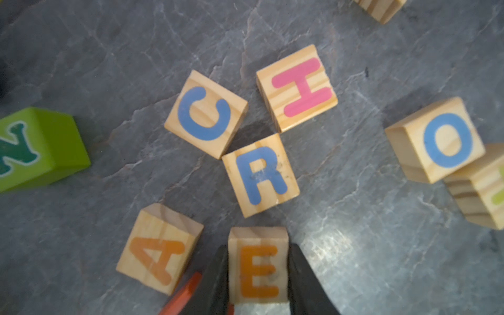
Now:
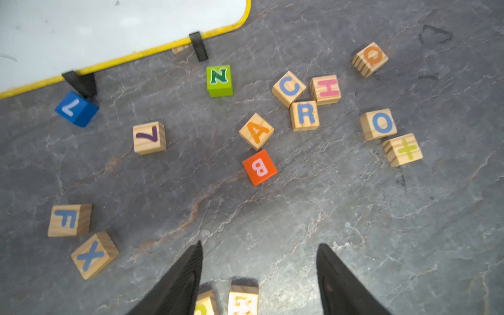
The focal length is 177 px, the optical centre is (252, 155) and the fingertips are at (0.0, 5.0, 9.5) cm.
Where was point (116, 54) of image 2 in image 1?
out of view
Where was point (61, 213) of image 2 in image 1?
out of view
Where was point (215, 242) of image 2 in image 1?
out of view
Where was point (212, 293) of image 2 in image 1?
out of view
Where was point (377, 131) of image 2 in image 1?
[437, 164]
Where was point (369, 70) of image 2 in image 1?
[396, 2]
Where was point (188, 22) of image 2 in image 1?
out of view
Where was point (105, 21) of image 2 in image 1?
out of view
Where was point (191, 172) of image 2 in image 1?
out of view
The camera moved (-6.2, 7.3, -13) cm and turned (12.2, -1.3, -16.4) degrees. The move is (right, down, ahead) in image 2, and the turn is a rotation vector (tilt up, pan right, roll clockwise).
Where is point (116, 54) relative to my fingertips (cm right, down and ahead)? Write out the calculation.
Match in image 1: out of view, so can't triangulate
Depth: about 21.5 cm
Right of the camera: about -16.6 cm
Down from the camera: about -11.5 cm
Offset = (right, down, depth) - fingertips = (-16.6, -11.5, 21.5) - (0.0, 5.0, 9.5) = (-16.6, -16.5, 12.0) cm
Between the fingers? no
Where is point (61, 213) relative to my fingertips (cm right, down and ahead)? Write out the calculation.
Match in image 1: out of view, so can't triangulate
Depth: about 18.6 cm
Right of the camera: about -20.3 cm
Down from the camera: about 5.8 cm
Offset = (right, down, depth) - fingertips = (-20.3, 5.8, 18.6) - (0.0, 5.0, 9.5) = (-20.3, 0.8, 9.1) cm
Between the fingers? no
